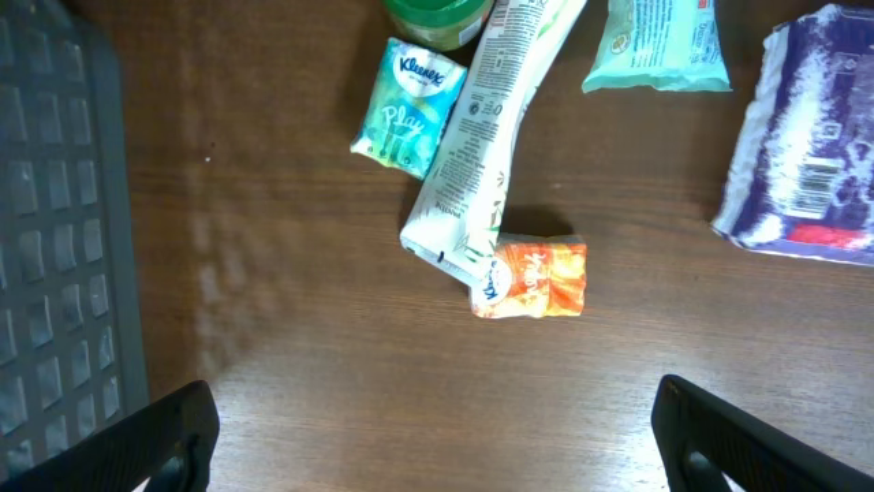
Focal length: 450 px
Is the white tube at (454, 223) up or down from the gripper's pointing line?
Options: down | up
down
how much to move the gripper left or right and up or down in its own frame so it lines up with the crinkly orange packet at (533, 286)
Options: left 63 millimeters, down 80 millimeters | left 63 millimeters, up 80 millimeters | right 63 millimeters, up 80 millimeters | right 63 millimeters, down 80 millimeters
right 63 millimeters, down 80 millimeters
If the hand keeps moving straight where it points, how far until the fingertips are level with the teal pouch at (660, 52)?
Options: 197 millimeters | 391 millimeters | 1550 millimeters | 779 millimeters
197 millimeters
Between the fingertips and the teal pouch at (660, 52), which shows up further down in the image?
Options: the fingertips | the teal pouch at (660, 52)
the fingertips
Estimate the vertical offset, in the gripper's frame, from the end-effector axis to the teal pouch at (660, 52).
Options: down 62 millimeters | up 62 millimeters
up 62 millimeters
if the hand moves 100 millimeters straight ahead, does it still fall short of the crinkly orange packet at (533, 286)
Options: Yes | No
Yes
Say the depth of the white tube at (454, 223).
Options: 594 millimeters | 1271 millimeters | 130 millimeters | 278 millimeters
278 millimeters
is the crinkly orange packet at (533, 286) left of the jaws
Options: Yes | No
No
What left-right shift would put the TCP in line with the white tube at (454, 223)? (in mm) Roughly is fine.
right 10 millimeters
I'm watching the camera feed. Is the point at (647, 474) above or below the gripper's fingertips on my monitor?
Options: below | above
below
